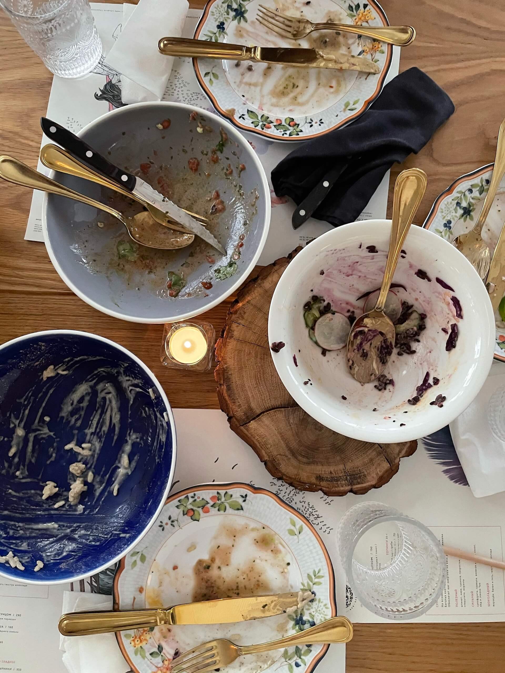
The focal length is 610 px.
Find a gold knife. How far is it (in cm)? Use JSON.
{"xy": [183, 614], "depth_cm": 55.8}
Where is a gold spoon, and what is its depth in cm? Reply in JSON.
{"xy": [375, 320], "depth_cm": 55.1}
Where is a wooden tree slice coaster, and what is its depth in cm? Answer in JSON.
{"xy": [281, 411], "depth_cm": 56.4}
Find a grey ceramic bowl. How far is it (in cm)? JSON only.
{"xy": [99, 244], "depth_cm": 57.1}
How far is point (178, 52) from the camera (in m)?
0.590
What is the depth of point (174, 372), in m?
0.595
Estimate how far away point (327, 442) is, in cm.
56.5
